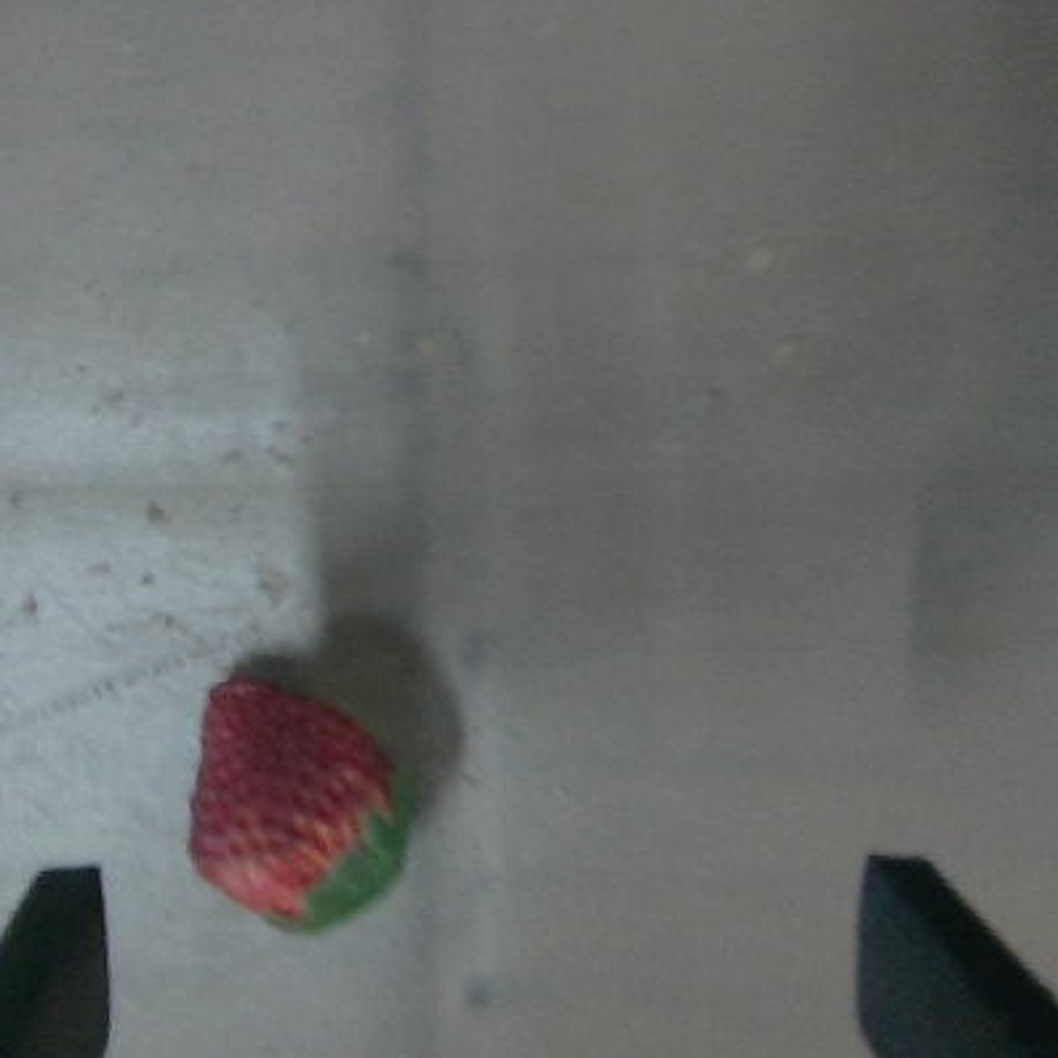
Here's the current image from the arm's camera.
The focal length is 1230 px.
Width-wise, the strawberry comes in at 3.1 cm.
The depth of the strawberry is 17.3 cm.
